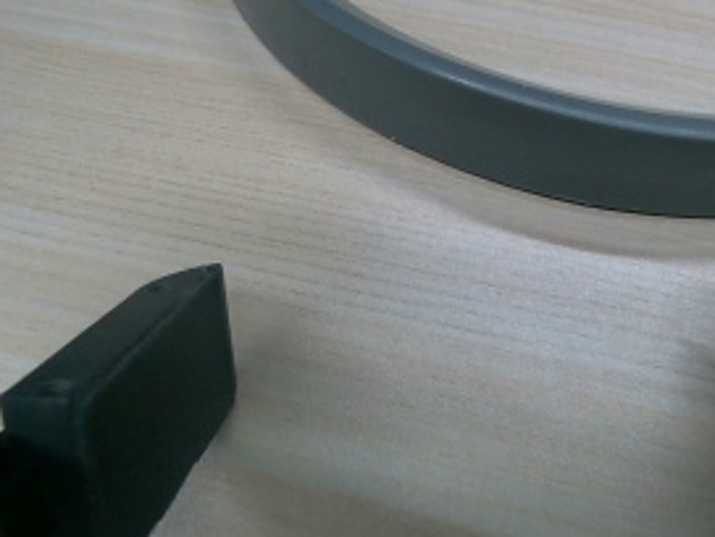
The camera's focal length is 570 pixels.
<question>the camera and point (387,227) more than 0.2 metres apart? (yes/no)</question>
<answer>no</answer>
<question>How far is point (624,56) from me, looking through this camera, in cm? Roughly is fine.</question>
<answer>13</answer>
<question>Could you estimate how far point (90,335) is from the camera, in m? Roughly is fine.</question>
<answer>0.07</answer>
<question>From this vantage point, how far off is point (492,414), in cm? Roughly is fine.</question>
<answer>10</answer>
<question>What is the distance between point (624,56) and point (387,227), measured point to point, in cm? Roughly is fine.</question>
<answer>7</answer>
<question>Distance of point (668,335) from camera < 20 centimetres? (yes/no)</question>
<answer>yes</answer>
